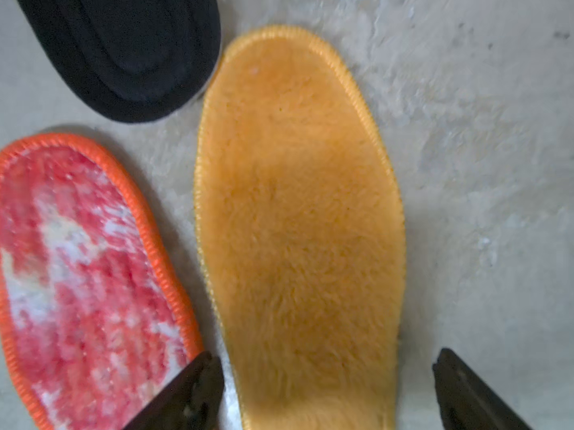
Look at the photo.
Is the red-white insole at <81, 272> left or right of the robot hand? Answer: Left
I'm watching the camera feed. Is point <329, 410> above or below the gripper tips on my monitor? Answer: Below
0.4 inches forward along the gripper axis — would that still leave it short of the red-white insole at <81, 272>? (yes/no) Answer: Yes
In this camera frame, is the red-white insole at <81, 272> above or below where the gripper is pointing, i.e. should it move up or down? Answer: Up
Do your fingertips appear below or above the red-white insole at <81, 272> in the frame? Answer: Below
